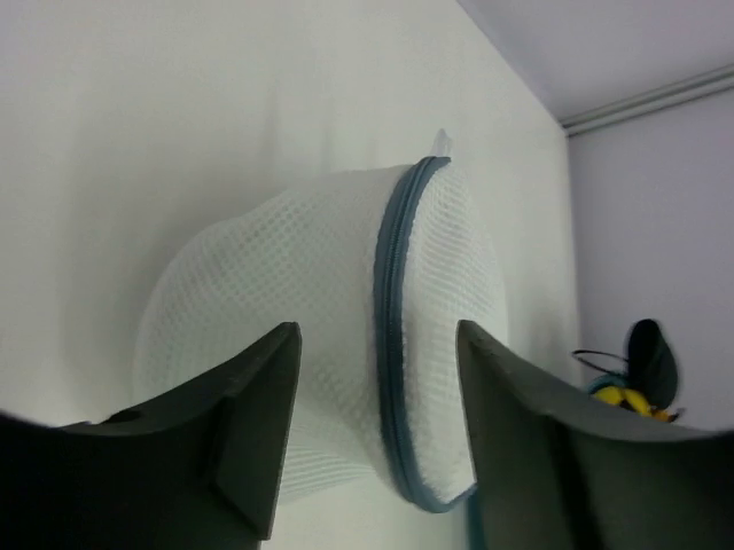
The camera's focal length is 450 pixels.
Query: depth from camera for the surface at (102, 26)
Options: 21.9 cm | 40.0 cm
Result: 21.9 cm
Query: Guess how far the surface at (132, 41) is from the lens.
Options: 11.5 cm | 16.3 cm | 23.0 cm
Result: 23.0 cm
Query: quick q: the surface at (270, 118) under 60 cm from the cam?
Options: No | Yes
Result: Yes
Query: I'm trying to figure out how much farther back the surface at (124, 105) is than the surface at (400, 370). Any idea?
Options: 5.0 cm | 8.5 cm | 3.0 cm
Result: 8.5 cm
